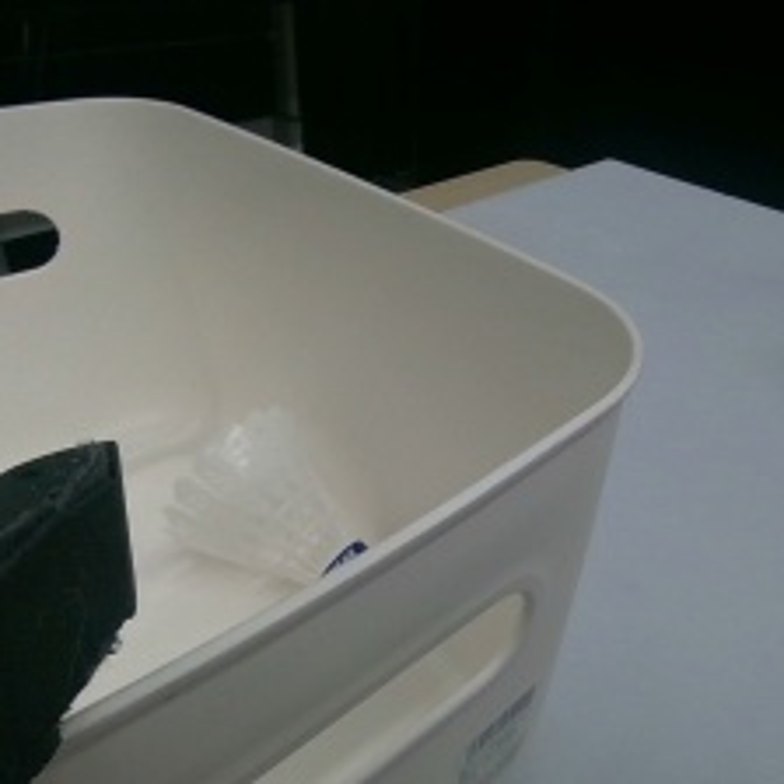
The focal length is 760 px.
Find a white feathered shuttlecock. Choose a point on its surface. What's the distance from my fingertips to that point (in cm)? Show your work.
Where the fingertips would meet: at (502, 463), depth ≈ 11.2 cm
White feathered shuttlecock: at (257, 505), depth ≈ 27.3 cm
Forward = object depth - fingertip depth = 27.3 - 11.2 = 16.1 cm
Right of the fingertips ≈ -7.3 cm
Down from the fingertips ≈ 2.5 cm
Straight-line distance = √(forward² + right² + down²) = √(16.1² + (-7.3)² + 2.5²) = 17.9 cm
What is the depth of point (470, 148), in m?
1.590
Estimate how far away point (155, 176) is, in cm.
30.0
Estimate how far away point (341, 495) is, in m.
0.289
